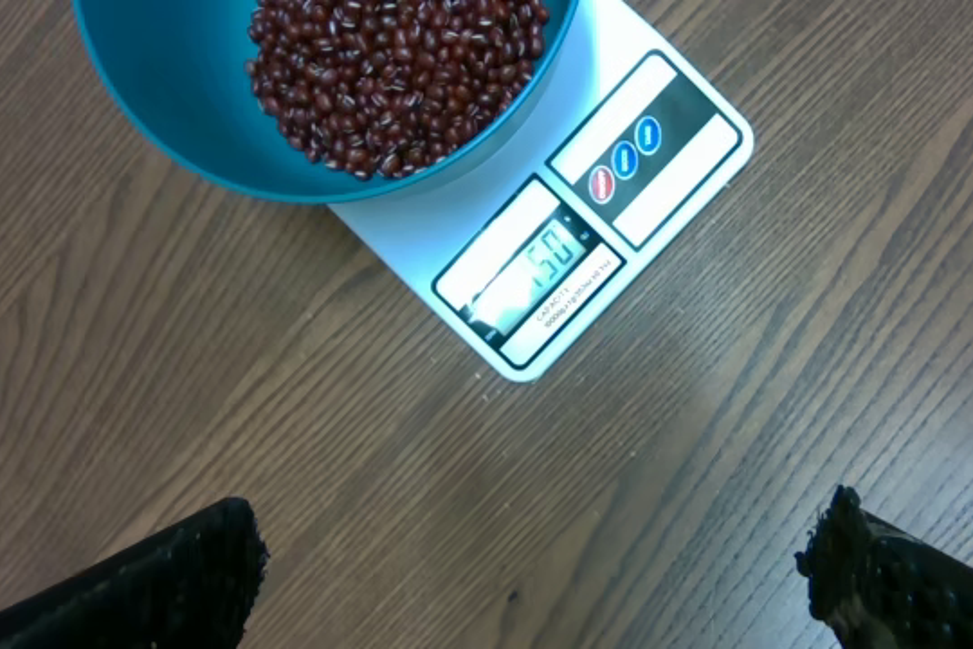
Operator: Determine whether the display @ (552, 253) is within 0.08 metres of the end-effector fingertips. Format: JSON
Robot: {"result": false}
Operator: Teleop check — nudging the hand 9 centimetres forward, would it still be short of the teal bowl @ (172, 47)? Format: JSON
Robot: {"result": true}
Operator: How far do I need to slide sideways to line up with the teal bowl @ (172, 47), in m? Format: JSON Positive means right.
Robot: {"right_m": -0.140}
